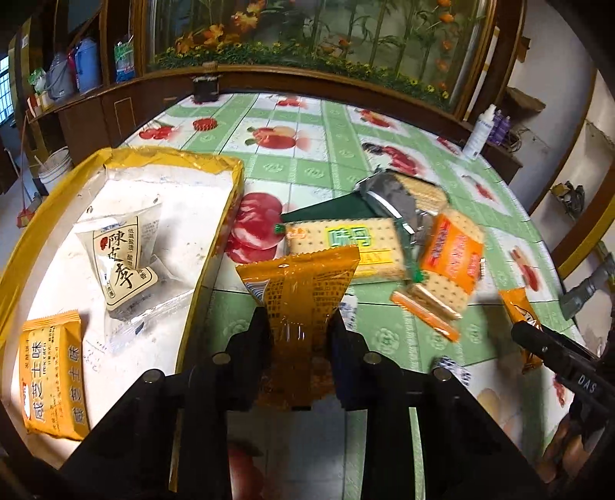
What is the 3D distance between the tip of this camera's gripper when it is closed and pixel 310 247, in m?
0.052

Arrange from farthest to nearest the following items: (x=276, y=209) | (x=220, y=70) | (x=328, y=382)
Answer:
(x=220, y=70) > (x=276, y=209) > (x=328, y=382)

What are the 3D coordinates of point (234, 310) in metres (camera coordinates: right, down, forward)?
(-0.041, 0.039, 0.152)

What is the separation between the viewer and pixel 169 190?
0.209m

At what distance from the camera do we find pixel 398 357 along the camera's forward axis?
5.68 inches

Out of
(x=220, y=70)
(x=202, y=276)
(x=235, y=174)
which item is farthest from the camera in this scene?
(x=220, y=70)

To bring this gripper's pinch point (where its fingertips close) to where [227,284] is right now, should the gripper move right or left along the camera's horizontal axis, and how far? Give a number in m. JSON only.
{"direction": "left", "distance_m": 0.048}

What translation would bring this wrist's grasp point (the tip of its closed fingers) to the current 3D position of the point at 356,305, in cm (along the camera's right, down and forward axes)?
(4.4, 0.4, 3.4)

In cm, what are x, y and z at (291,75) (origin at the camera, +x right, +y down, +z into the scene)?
(-1.9, -82.8, 88.2)

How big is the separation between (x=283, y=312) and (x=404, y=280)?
12.4cm

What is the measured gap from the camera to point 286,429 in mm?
108

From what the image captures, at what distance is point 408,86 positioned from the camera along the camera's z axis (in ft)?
3.045

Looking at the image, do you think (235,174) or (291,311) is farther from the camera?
(235,174)

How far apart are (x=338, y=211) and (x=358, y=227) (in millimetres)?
40

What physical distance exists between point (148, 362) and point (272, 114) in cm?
42.0

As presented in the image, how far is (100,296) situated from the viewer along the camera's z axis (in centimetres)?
13.2

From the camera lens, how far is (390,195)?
0.200 m

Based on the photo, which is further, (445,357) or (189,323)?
(445,357)

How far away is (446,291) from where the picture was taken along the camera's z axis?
16.0 cm

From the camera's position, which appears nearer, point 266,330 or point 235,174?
point 266,330

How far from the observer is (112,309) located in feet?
0.358

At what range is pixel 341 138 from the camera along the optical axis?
0.346m

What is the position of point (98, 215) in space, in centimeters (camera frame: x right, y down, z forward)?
(-20.1, -3.8, 17.7)

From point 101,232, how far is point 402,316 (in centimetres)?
22.7

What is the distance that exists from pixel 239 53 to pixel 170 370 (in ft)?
4.133

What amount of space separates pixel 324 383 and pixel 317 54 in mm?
1277

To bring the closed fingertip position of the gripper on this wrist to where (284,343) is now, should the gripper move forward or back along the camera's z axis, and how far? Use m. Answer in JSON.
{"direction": "back", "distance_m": 0.032}
